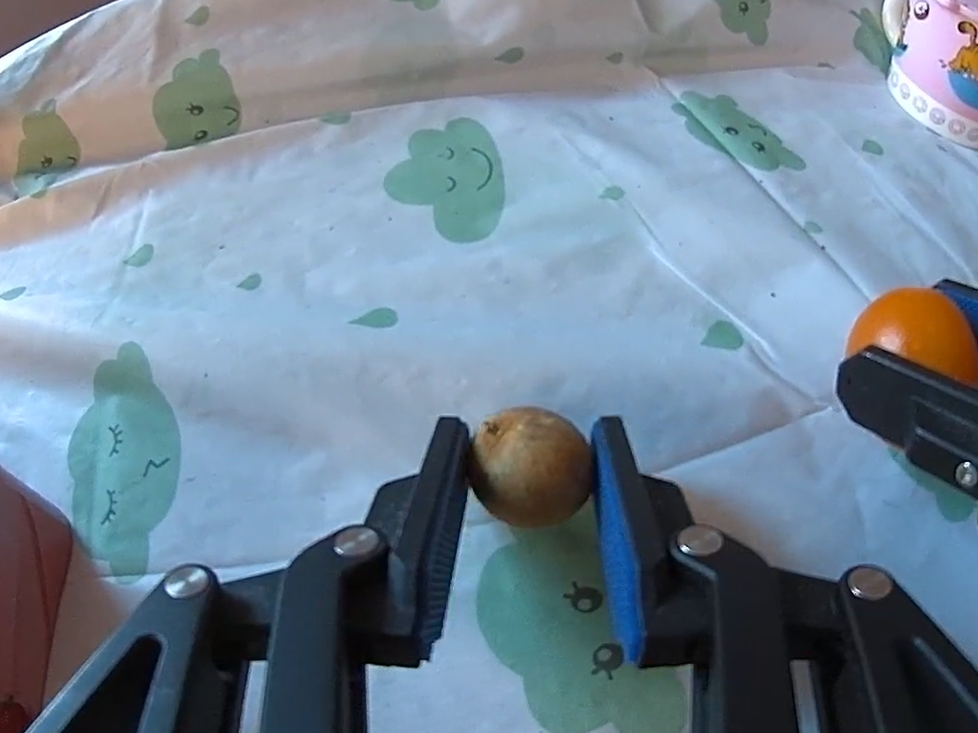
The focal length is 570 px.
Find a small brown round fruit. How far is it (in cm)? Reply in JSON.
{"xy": [532, 458], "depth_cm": 10.3}
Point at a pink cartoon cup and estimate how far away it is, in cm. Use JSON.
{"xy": [969, 49], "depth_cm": 20.6}
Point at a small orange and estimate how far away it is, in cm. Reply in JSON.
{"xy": [917, 324], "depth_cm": 10.2}
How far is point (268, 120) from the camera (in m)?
0.223
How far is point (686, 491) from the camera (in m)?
0.125
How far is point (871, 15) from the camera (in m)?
0.294
